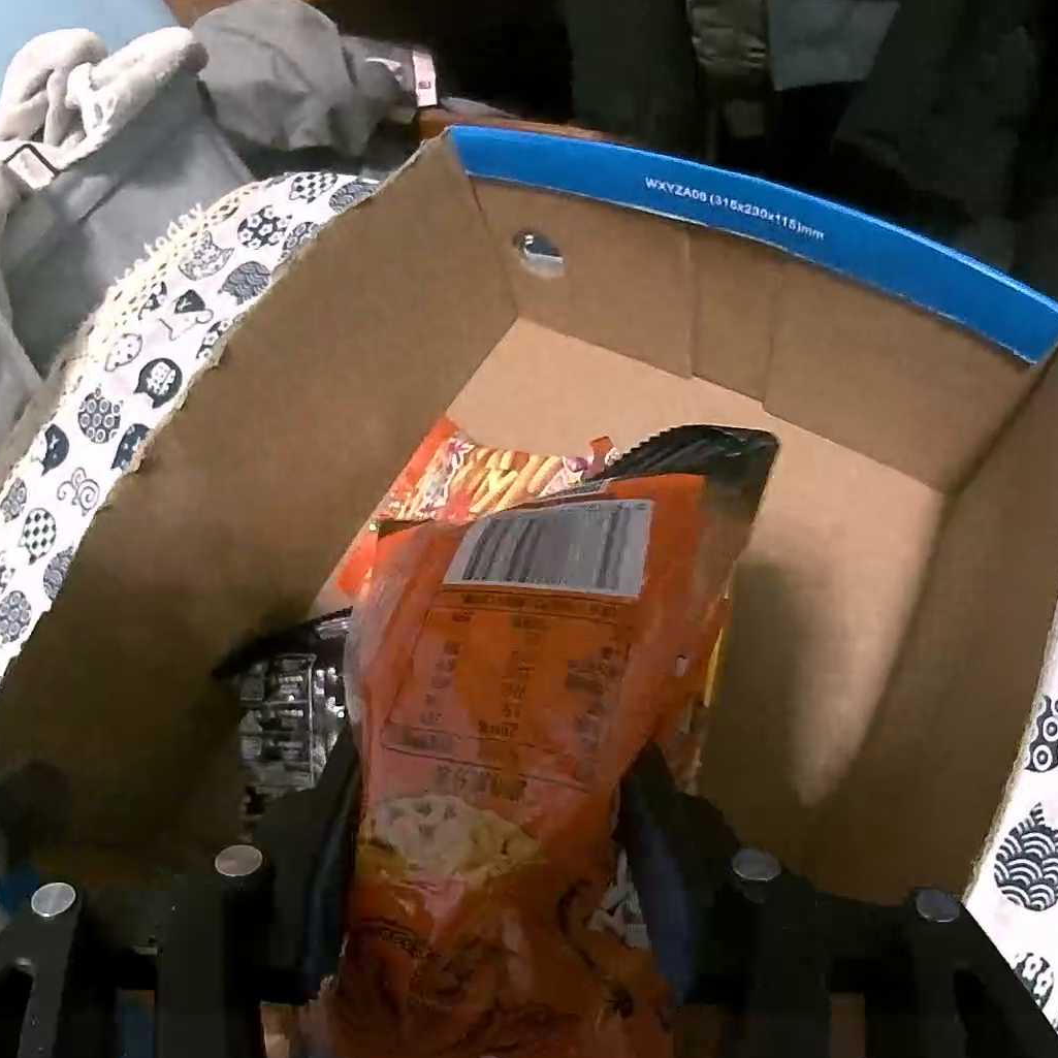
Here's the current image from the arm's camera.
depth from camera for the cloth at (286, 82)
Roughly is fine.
49 cm
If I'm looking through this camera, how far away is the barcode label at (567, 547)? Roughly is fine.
10 cm
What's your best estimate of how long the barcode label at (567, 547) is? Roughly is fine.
3 cm
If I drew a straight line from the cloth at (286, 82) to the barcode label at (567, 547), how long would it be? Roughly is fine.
69 cm
